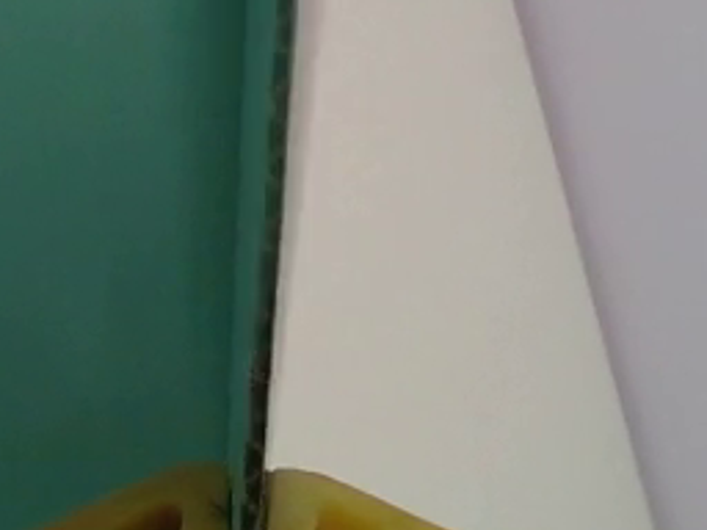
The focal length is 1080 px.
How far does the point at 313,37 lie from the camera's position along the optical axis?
0.380 metres

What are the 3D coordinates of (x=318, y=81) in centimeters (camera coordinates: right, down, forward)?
(-1.3, -6.5, 38.0)

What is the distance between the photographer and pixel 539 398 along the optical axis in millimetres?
526

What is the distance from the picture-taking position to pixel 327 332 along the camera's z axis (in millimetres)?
372

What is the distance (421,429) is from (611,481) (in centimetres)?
21.4

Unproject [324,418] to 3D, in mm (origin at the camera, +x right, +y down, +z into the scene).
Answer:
(-10, 50, 366)

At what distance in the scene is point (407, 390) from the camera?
417 millimetres

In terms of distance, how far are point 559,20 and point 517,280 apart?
0.454 feet

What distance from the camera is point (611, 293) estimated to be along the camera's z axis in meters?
0.603

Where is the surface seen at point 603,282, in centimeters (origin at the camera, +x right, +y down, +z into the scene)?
(13.3, 0.8, 60.3)

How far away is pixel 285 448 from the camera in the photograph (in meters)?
0.345

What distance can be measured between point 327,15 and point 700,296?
28.4cm

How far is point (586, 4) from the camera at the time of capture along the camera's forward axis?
1.773 ft

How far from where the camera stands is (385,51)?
1.400 feet

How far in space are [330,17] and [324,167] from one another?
0.189 ft

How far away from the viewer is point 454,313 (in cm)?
45.6
